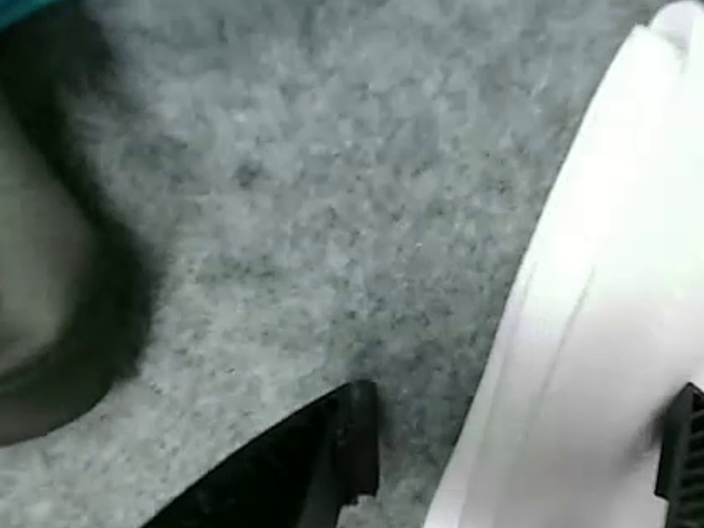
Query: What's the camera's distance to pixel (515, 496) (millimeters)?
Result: 119 millimeters
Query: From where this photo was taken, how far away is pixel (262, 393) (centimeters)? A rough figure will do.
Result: 12 centimeters
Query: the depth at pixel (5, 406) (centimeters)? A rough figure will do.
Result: 10 centimeters
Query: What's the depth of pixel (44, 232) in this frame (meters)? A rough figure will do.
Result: 0.09 meters
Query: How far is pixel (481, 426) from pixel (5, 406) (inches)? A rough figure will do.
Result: 3 inches
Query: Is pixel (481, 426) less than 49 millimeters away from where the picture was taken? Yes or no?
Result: No
